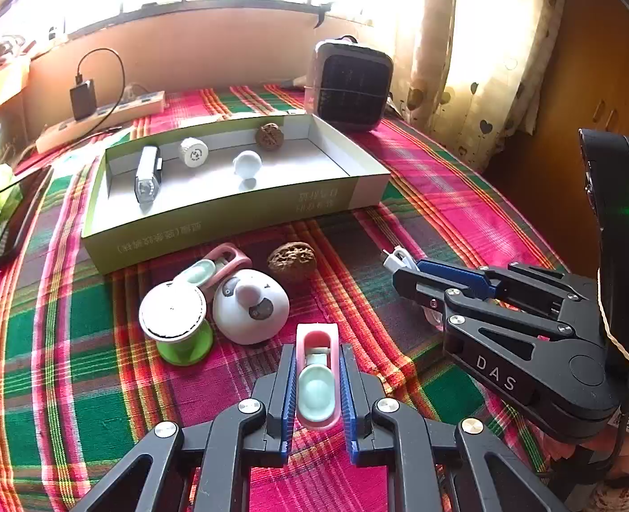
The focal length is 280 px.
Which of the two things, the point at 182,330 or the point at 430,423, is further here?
the point at 182,330

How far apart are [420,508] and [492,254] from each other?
265 mm

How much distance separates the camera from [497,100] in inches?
25.32

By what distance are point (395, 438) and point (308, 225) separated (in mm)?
174

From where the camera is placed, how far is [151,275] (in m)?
0.159

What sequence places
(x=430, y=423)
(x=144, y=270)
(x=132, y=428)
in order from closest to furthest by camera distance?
(x=430, y=423) < (x=132, y=428) < (x=144, y=270)

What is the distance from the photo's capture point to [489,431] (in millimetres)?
54

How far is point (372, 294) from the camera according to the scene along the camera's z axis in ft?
0.588

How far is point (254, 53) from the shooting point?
484mm

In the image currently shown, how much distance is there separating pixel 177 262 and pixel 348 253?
122mm

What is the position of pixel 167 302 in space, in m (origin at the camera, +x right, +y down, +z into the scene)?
(-0.069, 0.020, 0.116)

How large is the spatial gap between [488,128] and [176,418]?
1.030m

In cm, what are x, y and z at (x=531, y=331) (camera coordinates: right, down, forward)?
(9.2, 2.9, 8.8)

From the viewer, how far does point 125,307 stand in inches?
5.52

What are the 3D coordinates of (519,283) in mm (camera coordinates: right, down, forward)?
(120, 13, 130)

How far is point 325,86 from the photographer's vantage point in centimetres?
31.3

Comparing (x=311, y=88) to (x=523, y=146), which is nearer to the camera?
(x=311, y=88)

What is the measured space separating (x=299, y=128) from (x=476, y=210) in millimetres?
237

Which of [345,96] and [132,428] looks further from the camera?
[345,96]

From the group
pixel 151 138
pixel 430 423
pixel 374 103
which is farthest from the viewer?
pixel 374 103

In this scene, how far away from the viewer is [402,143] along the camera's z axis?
39.2 cm

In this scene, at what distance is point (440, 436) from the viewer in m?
0.061

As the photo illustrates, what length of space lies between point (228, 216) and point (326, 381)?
0.125 metres
